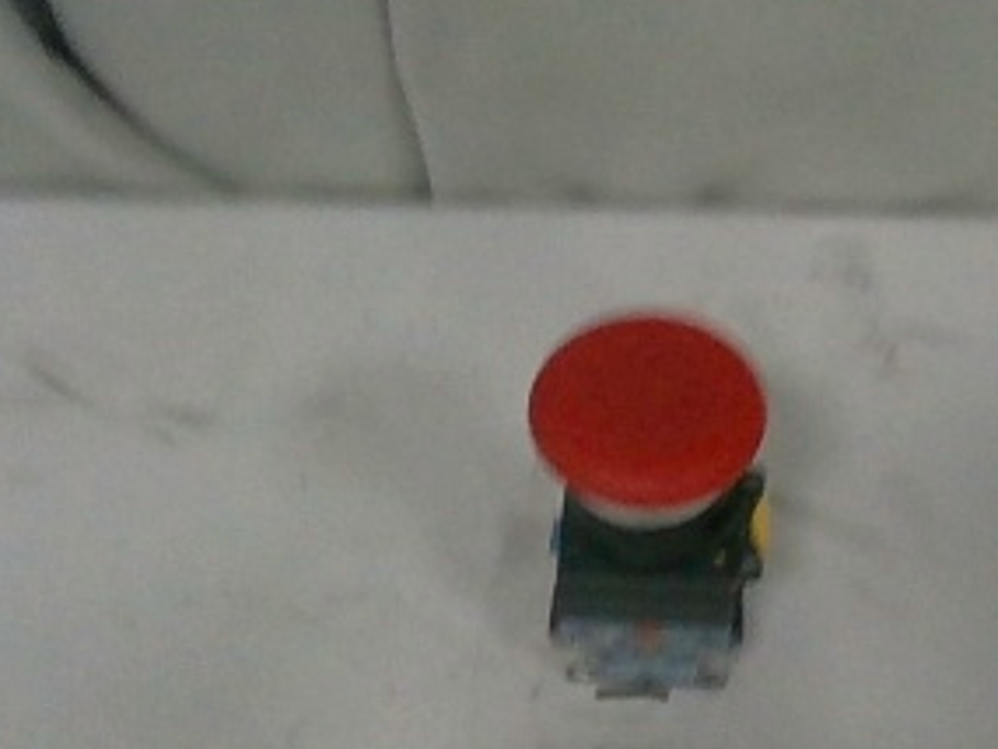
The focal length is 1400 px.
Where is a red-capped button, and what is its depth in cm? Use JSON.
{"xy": [642, 400], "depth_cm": 22.4}
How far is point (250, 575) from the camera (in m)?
0.289
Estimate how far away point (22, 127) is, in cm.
31.8
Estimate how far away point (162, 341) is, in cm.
32.4
